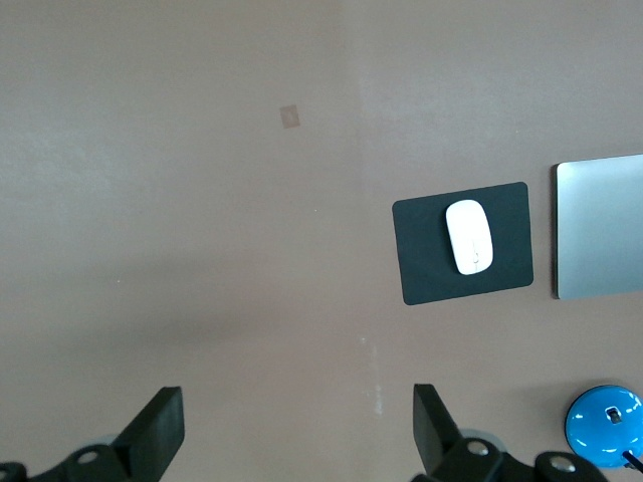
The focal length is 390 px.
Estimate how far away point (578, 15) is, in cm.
54.2
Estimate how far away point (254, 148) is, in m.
0.549
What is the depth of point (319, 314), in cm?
59.4
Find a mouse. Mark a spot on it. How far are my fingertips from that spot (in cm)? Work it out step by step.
Where the fingertips would meet: at (300, 392), depth ≈ 16.4 cm
Mouse: at (467, 223), depth ≈ 56.7 cm
Ahead = object depth − fingertip depth = 56.7 − 16.4 = 40.3 cm
Right of the fingertips ≈ 21.9 cm
Down from the fingertips ≈ -9.4 cm
Distance = √(ahead² + right² + down²) = √(40.3² + 21.9² + (-9.4)²) = 46.8 cm
